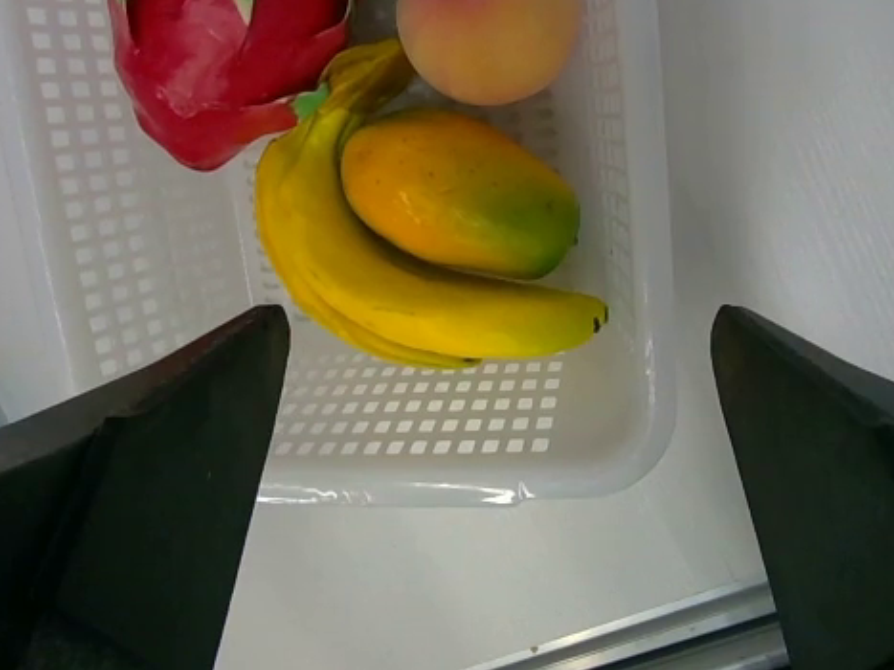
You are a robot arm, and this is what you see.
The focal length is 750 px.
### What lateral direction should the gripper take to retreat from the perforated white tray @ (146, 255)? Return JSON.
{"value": "right"}

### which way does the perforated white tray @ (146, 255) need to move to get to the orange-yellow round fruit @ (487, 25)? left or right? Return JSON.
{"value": "right"}

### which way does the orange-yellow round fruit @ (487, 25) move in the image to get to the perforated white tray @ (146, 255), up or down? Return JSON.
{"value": "down"}

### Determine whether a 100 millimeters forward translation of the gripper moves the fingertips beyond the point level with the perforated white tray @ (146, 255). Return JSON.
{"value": false}

